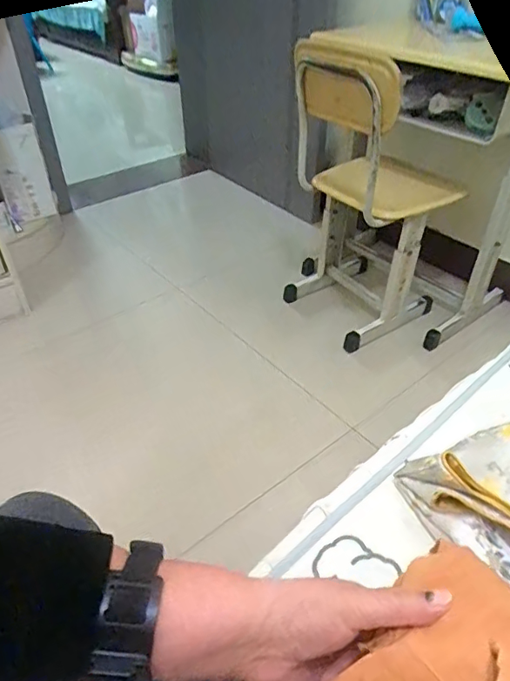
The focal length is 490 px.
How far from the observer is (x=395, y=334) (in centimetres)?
155.8

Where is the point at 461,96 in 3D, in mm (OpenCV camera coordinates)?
(508, -600, 1216)

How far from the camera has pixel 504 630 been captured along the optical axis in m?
0.28

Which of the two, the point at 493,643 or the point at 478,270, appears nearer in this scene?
the point at 493,643

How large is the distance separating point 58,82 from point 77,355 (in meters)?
1.60

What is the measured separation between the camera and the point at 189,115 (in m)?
2.46

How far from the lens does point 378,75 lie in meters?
1.00

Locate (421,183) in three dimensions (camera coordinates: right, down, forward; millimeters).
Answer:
(398, -375, 1179)

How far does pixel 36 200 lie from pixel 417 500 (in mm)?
1504

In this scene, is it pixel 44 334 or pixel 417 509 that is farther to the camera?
pixel 44 334

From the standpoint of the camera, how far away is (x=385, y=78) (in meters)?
0.99

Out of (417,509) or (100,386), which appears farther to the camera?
(100,386)

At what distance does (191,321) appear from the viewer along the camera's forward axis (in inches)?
62.26

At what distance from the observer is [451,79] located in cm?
120.2

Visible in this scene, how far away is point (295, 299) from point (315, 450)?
60.2 centimetres

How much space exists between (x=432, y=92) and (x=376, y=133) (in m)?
0.31

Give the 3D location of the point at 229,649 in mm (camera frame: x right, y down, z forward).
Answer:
(-15, 176, 281)

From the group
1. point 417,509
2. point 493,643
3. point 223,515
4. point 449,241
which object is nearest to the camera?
point 493,643

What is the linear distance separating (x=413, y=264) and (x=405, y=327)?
250 millimetres

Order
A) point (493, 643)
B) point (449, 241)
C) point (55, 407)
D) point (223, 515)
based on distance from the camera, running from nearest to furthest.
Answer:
point (493, 643) → point (223, 515) → point (449, 241) → point (55, 407)

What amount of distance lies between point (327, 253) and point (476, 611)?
4.577 ft

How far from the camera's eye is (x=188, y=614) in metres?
0.28

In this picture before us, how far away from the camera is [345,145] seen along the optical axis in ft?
5.38
